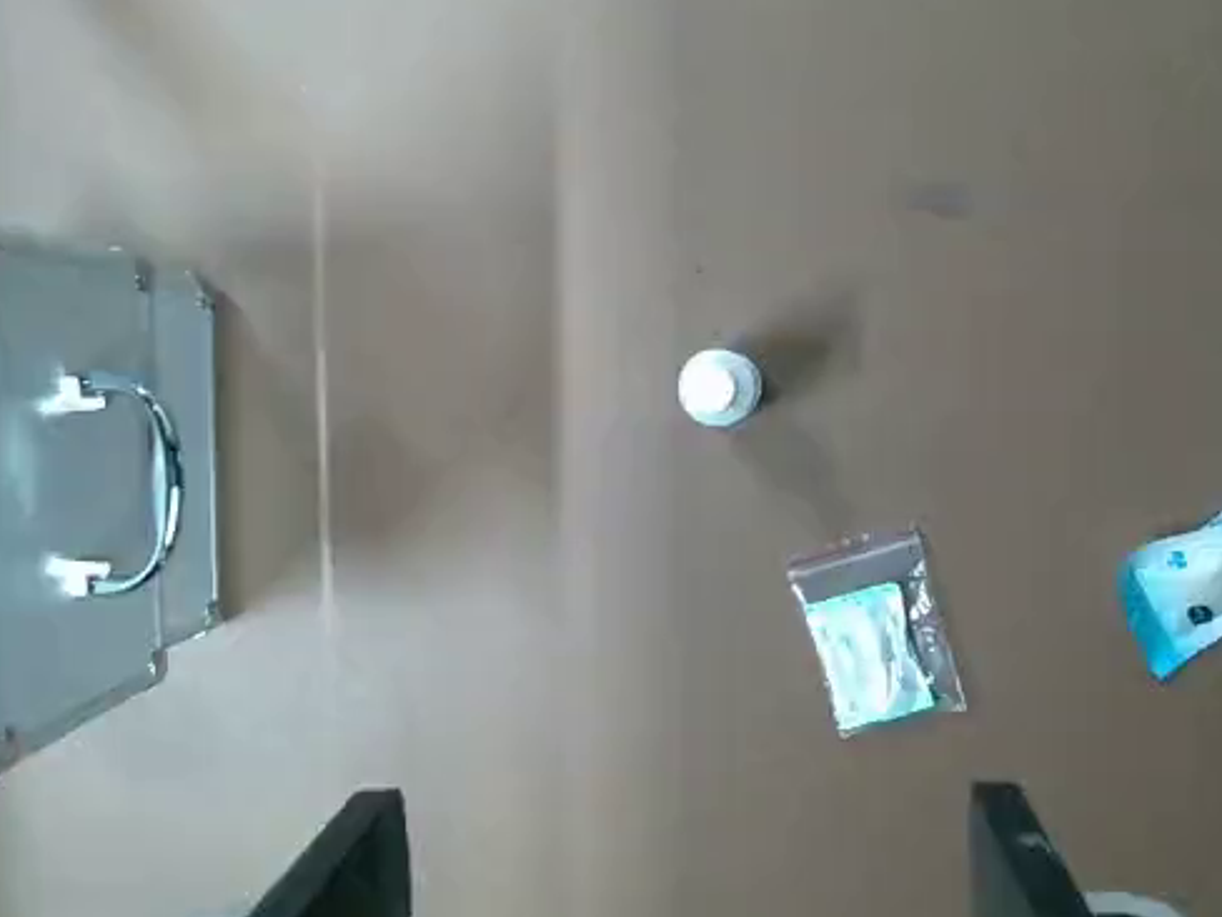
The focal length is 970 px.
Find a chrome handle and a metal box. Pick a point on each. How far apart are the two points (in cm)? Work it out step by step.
Chrome handle: pixel (86, 577), depth ~ 54.0 cm
Metal box: pixel (81, 412), depth ~ 54.1 cm
Offset across the image ~ 9.3 cm
Depth offset = 54.1 - 54.0 = 0.1 cm
Total distance = sqrt(offset across the image**2 + depth offset**2) = sqrt(9.3**2 + 0.1**2) = 9.3 cm
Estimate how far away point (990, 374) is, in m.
0.629
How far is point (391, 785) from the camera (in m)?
0.690
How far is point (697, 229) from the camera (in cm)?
63.8
